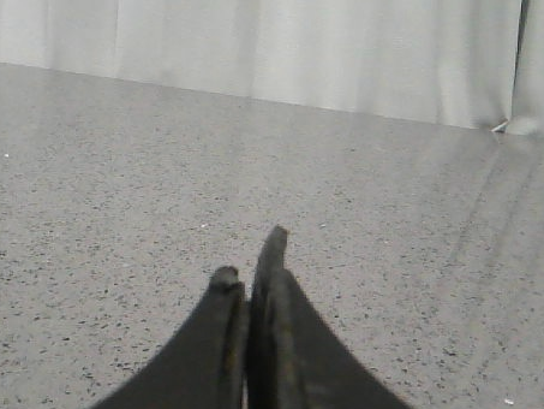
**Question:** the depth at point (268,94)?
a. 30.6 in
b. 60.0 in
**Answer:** a. 30.6 in

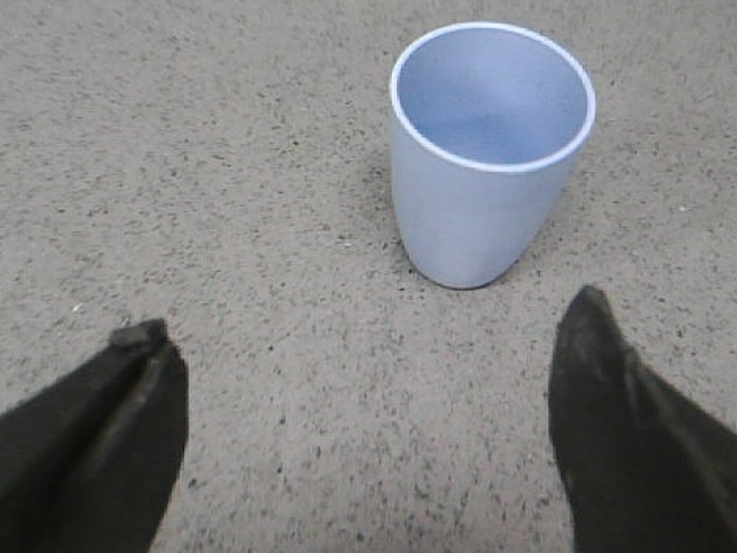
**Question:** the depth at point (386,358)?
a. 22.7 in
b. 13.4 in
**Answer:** b. 13.4 in

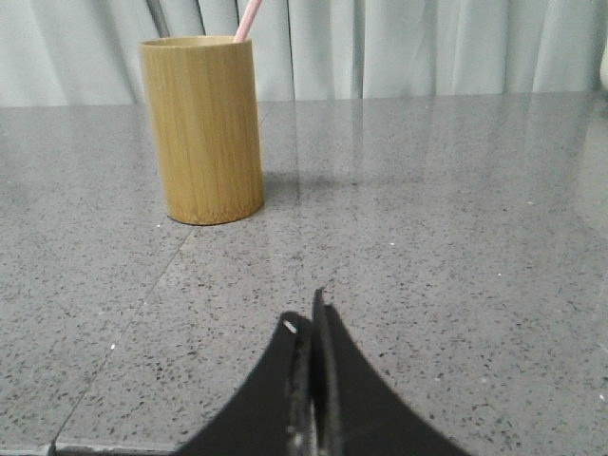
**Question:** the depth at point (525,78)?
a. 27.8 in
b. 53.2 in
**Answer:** a. 27.8 in

